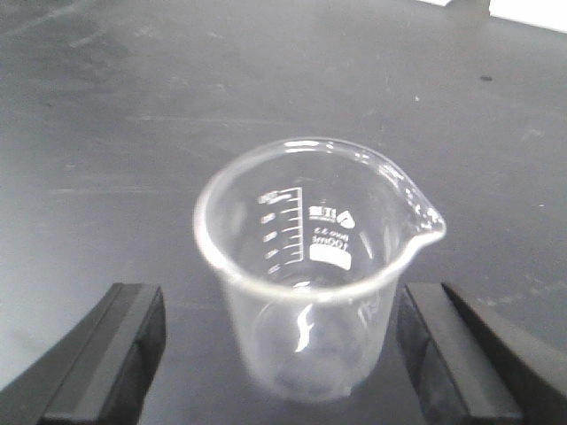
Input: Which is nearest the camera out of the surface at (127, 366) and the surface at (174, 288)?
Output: surface at (127, 366)
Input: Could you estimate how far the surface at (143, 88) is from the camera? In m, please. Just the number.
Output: 0.318
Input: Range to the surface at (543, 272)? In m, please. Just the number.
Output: 0.199
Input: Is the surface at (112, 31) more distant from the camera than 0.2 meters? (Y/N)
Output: Y
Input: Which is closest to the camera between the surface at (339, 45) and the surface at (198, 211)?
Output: surface at (198, 211)
